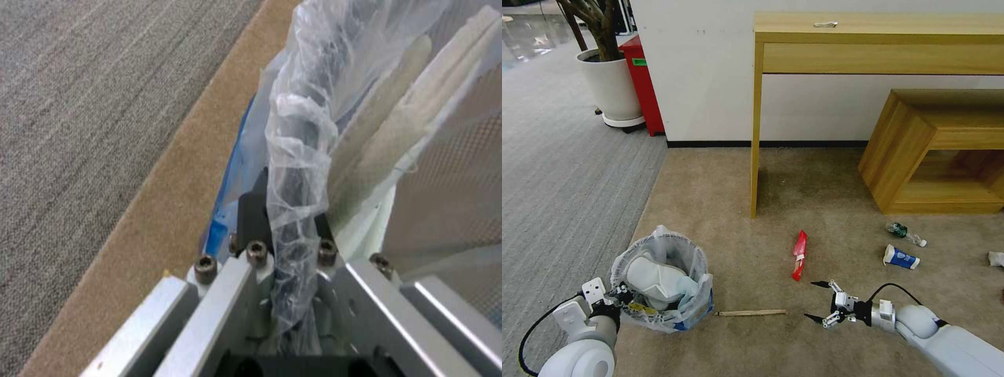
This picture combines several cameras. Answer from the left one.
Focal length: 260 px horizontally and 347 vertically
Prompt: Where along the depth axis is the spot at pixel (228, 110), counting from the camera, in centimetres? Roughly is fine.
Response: 51 centimetres

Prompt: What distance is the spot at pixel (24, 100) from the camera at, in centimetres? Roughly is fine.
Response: 44 centimetres

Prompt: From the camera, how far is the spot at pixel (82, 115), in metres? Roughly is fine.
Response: 0.45 metres

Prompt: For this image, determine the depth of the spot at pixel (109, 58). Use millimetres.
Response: 503 millimetres

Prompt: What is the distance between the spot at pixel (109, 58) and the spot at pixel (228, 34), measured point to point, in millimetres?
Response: 260 millimetres

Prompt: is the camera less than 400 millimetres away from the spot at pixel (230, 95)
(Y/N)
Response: N

